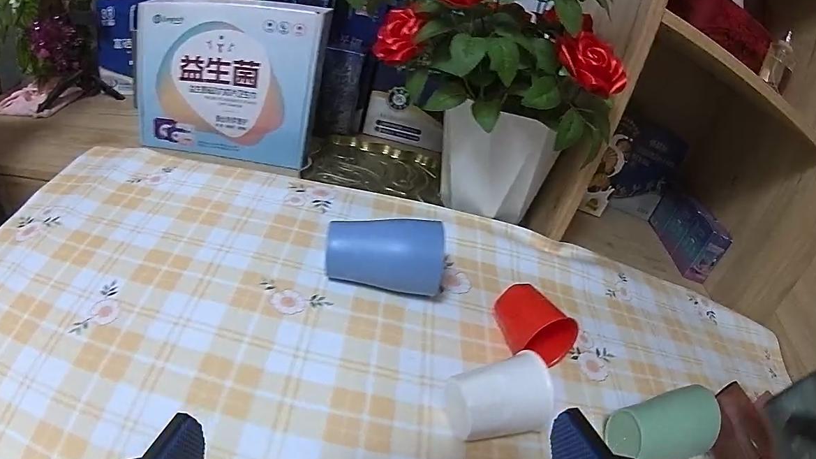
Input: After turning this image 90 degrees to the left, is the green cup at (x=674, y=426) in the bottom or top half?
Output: top
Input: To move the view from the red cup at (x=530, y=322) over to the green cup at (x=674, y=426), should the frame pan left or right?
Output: right
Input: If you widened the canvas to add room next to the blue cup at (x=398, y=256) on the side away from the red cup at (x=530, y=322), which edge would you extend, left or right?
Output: left
